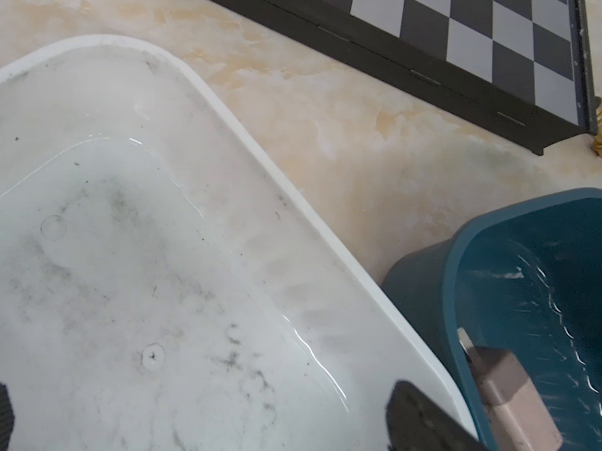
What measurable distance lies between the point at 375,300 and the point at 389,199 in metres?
0.113

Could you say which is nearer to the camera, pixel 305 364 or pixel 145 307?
pixel 145 307

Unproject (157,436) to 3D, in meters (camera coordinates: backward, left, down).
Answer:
(-0.178, 0.068, 0.093)

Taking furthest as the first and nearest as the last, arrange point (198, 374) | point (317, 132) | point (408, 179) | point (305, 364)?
point (408, 179) → point (317, 132) → point (305, 364) → point (198, 374)

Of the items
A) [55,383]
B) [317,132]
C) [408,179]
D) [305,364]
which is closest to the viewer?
[55,383]

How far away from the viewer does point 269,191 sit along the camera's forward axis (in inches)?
6.79

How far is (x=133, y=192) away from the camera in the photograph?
0.639ft

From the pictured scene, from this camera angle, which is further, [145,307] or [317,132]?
[317,132]

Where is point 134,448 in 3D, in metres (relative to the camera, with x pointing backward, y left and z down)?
(-0.173, 0.077, 0.096)

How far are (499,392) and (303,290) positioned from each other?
0.091m

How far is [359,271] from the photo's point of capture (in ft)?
0.570

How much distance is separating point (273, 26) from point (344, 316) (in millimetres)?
183

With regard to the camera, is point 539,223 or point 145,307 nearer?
point 145,307

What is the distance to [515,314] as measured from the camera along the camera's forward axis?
29.1 centimetres

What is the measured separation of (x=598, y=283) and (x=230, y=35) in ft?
0.870

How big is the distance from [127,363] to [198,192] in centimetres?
9.0

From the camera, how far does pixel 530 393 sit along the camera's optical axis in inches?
8.31

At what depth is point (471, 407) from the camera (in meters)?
0.176

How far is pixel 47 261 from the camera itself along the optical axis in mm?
168

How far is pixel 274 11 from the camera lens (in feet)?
0.811

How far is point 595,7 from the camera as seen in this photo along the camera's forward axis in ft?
1.439

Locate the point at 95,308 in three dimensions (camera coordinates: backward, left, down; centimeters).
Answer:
(-17.5, 10.1, 3.9)

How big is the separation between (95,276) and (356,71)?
0.220 metres
